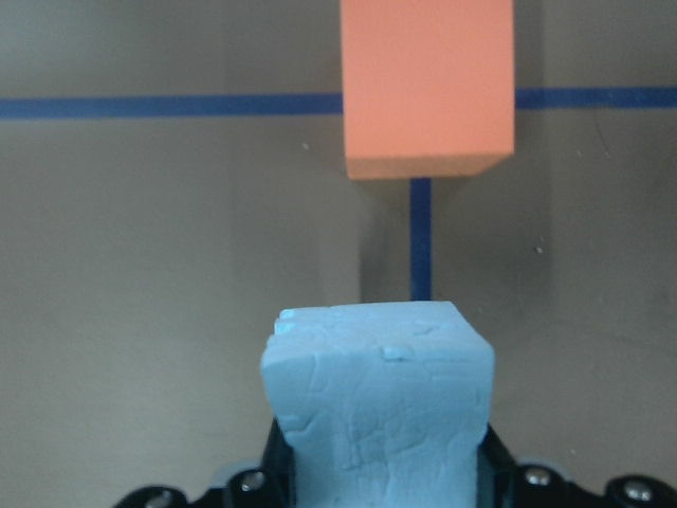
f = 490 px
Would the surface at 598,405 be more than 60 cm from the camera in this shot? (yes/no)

No

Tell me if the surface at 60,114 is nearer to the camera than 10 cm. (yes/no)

No

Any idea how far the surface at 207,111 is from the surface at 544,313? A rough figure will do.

Around 18 cm

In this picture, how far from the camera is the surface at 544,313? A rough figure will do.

Around 23 cm

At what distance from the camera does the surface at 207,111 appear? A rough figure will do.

Around 23 cm

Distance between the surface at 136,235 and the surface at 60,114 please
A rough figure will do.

Around 7 cm

